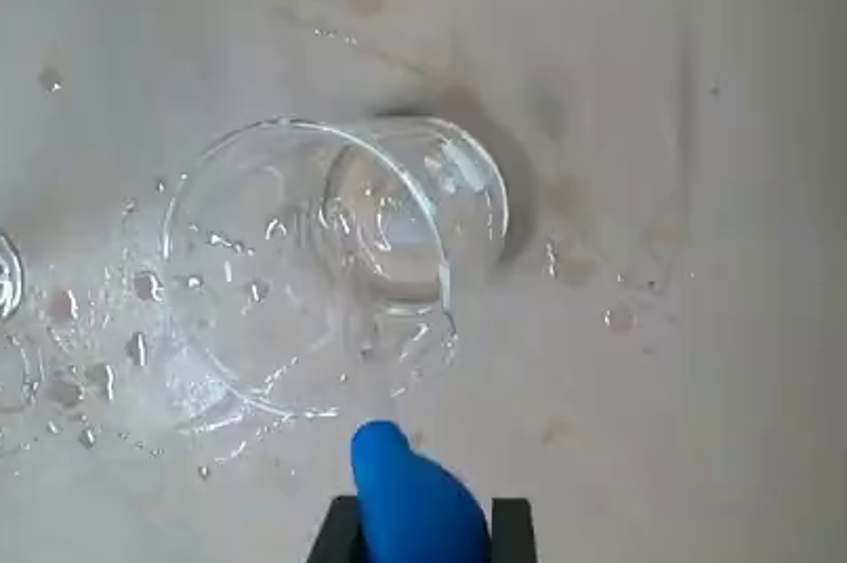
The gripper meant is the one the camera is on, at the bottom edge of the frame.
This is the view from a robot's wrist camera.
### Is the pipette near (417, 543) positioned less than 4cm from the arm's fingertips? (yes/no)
yes

